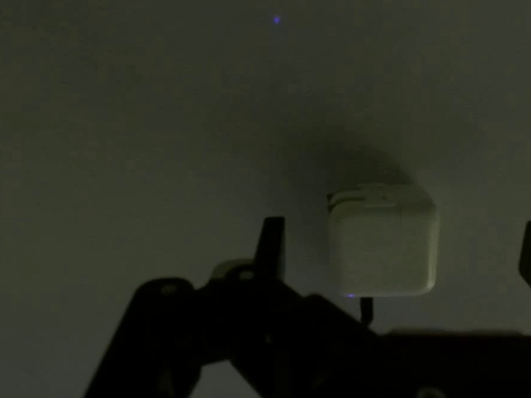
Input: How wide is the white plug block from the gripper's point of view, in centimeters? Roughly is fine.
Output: 4 cm
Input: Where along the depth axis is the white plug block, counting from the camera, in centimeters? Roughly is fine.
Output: 17 cm
